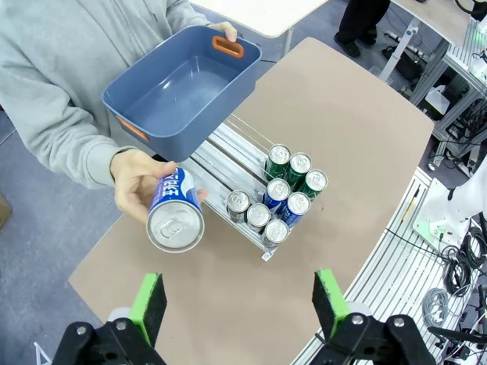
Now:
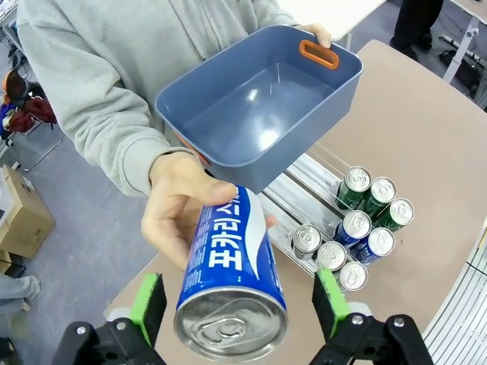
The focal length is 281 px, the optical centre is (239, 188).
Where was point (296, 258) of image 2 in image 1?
[232, 221]
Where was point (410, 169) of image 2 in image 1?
[332, 149]
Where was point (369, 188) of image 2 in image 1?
[288, 161]
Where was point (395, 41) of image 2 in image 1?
[339, 36]
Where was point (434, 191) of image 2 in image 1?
[353, 168]
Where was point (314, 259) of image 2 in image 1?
[246, 221]
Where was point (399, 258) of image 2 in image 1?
[321, 222]
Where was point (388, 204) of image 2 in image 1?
[305, 174]
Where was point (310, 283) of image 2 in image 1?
[244, 242]
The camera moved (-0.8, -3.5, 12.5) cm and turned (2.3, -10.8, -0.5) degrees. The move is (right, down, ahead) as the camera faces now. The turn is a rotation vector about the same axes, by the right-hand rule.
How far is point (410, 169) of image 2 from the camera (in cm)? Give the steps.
Same point in image 1: (332, 149)
Lens distortion: too large to triangulate
Depth ≈ 62.2 cm
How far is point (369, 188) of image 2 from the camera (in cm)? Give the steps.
Same point in image 1: (288, 161)
Lens distortion: too large to triangulate
Depth ≈ 49.0 cm
